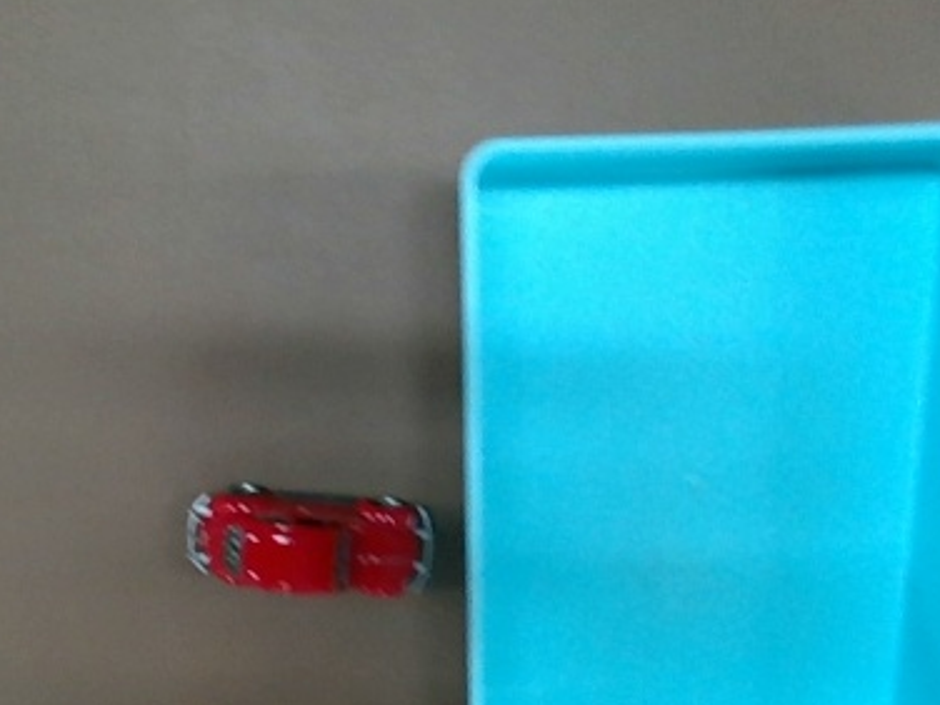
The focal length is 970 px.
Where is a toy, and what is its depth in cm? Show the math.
Position in the image: (308, 538)
Edges: (185, 532), (434, 555)
Size in pixels = √((434 − 185)² + (555 − 532)²) = 250 px
Physical size ≈ 12.0 cm
Depth = focal length × physical size / size in pixels = 970 × 12.0 / 250 = 46.6 cm
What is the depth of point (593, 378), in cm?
46.1
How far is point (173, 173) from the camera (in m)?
0.44
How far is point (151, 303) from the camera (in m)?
0.45
